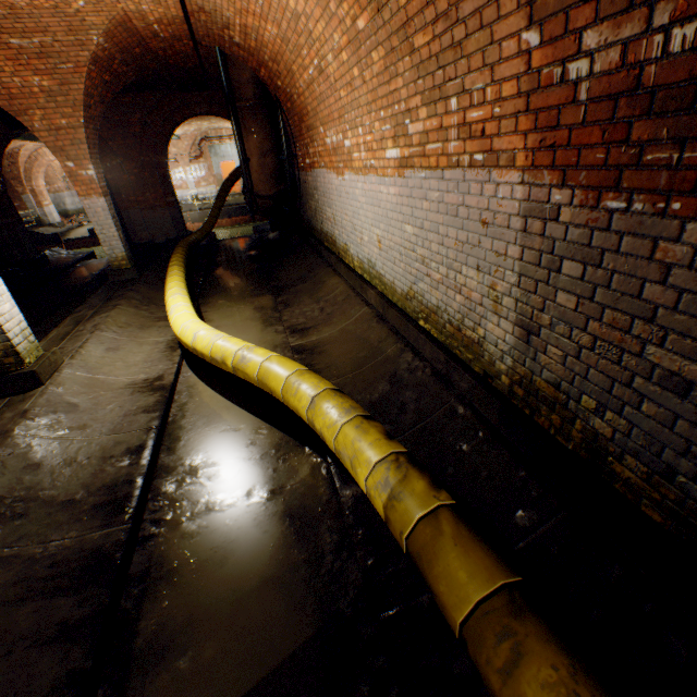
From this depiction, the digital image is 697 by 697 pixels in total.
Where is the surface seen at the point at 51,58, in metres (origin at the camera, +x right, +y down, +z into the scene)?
(-5.01, -4.90, 5.88)

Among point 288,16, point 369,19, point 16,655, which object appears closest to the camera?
point 16,655

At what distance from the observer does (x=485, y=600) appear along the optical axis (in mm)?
1588

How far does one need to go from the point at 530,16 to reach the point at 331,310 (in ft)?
14.8

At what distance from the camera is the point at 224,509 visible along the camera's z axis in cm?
301

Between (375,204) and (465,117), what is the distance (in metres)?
2.21

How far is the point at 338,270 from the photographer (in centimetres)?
719

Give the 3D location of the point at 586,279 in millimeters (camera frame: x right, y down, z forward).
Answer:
(1282, -372, 1877)

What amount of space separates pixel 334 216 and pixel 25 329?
5.08m

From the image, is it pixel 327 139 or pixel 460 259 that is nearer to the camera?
pixel 460 259

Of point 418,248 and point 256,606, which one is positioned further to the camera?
point 418,248

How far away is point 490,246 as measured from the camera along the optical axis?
257 centimetres

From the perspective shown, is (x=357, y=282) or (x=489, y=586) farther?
(x=357, y=282)

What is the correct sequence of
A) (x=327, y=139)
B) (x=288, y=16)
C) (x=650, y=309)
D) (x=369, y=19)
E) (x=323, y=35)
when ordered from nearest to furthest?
1. (x=650, y=309)
2. (x=369, y=19)
3. (x=323, y=35)
4. (x=288, y=16)
5. (x=327, y=139)

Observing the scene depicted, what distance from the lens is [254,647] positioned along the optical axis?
212cm

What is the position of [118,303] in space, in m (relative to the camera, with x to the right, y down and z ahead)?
(-4.52, -0.89, 6.84)

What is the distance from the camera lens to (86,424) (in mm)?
3900

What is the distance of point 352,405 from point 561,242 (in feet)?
6.10

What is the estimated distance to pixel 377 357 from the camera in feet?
14.3

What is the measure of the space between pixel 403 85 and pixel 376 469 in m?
3.25

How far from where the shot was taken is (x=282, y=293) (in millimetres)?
7391

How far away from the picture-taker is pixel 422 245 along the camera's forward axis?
3.61 m

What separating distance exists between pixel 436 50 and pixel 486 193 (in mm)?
1100
